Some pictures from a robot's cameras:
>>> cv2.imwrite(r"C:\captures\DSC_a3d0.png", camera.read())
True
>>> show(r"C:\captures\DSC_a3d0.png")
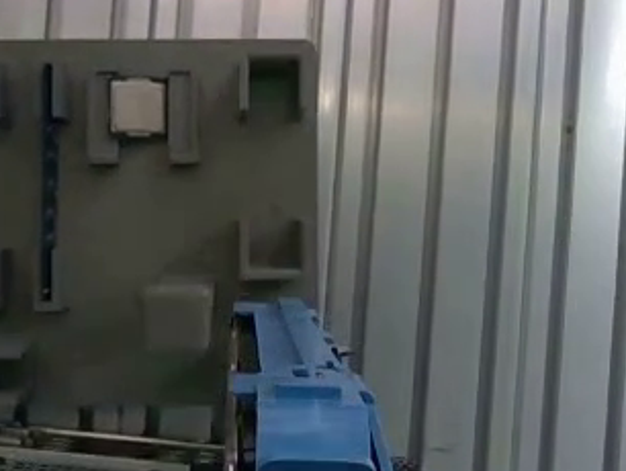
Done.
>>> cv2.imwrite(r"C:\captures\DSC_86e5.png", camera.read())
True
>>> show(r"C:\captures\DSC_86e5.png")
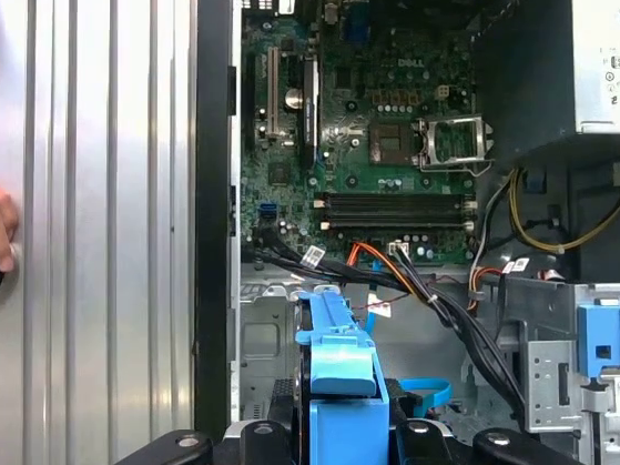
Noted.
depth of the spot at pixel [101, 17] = 0.44 meters
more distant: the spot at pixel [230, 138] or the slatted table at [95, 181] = the slatted table at [95, 181]
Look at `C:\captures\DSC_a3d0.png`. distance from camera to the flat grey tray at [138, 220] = 0.47 meters
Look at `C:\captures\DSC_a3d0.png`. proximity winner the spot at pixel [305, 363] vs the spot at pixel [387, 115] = the spot at pixel [305, 363]
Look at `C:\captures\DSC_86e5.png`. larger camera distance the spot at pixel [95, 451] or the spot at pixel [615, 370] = the spot at pixel [95, 451]
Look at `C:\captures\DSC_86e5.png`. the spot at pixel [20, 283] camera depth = 0.42 meters
